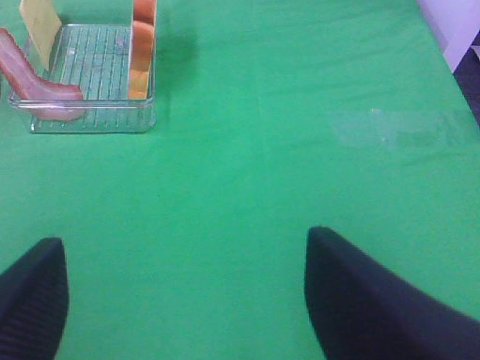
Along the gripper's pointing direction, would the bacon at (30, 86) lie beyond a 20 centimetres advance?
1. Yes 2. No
1. Yes

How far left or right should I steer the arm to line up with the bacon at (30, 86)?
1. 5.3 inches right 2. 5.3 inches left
2. 5.3 inches left

